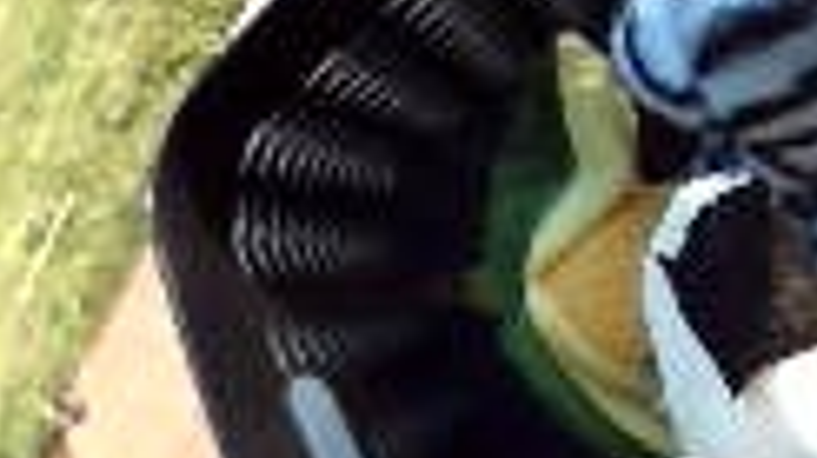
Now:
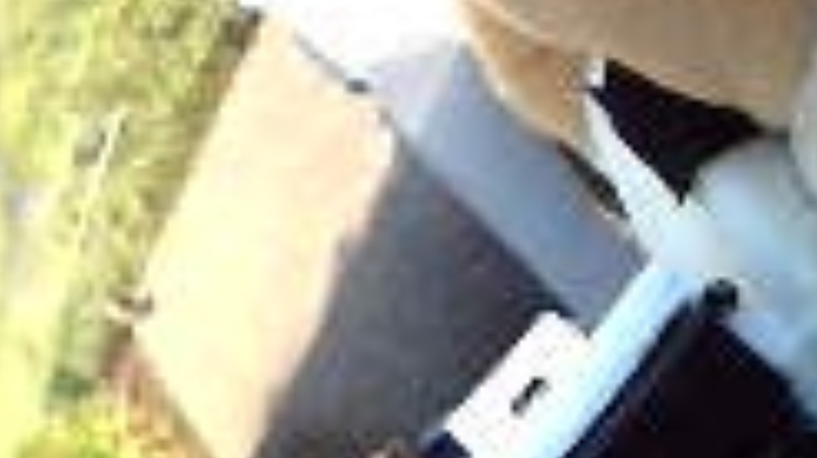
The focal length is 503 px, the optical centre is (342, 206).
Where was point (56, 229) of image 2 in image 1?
[2, 311]
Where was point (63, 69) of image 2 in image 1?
[28, 143]
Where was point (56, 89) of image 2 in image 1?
[20, 163]
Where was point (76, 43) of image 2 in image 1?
[42, 118]
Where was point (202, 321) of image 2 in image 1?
[131, 442]
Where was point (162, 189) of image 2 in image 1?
[99, 294]
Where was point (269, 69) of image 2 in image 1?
hidden
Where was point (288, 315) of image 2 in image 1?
out of view
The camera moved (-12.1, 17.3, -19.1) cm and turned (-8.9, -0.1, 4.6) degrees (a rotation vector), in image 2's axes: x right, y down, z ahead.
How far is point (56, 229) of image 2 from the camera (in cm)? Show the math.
In image 1: (2, 311)
Lens distortion: too large to triangulate
Depth by eye ≈ 236.1 cm
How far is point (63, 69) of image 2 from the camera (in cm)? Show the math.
In image 1: (28, 143)
Lens distortion: too large to triangulate
Depth by eye ≈ 223.2 cm
